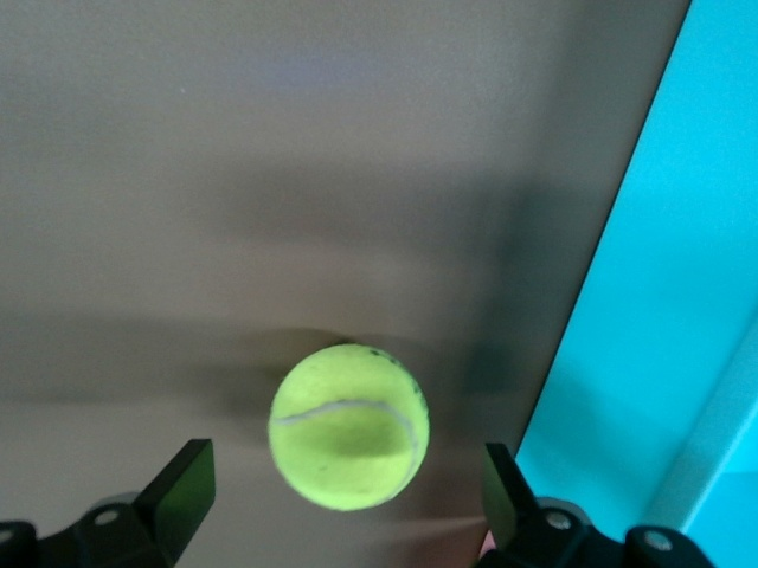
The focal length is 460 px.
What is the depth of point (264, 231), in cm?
18.6
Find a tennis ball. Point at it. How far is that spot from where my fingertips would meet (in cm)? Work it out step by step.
Where the fingertips would meet: at (351, 452), depth ≈ 16.4 cm
Tennis ball: at (349, 427), depth ≈ 17.0 cm
Forward = object depth − fingertip depth = 17.0 − 16.4 = 0.6 cm
Right of the fingertips ≈ -0.1 cm
Down from the fingertips ≈ -0.7 cm
Straight-line distance = √(forward² + right² + down²) = √(0.6² + (-0.1)² + (-0.7)²) = 0.9 cm
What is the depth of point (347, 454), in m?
0.171
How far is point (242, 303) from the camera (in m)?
0.195
